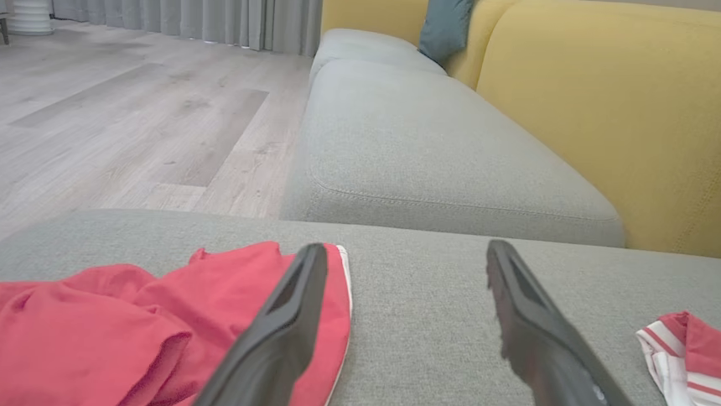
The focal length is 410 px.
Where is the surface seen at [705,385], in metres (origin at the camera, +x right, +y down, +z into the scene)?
(0.220, 0.117, 0.230)

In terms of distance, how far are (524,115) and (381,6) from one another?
1.799 m

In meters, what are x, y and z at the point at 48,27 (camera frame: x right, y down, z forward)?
(-1.984, -1.119, 2.785)

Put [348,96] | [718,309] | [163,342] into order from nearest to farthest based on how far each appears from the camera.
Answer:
[163,342] < [718,309] < [348,96]

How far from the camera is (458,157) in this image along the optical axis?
681 millimetres

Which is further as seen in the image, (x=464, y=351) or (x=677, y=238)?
(x=677, y=238)

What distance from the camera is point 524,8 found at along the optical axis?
4.270ft

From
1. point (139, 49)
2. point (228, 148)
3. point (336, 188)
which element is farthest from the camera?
point (139, 49)

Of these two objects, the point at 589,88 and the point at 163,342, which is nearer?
the point at 163,342

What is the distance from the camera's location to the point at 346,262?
0.348m

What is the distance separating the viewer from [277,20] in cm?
346.1

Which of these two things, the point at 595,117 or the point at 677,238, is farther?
the point at 595,117

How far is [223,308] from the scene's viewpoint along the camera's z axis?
0.865ft

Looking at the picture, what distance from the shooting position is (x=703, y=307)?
1.128 feet

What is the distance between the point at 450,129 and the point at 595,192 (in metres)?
0.296

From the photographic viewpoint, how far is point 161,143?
1.476 m

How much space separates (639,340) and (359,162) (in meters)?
0.448

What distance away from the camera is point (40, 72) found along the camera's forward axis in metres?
2.038

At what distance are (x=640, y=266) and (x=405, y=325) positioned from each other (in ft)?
0.995

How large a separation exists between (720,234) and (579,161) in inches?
12.80

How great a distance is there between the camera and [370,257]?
37.2 centimetres

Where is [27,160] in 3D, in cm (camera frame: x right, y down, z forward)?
(-95.3, -12.0, 125.1)

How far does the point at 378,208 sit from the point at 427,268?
232 mm
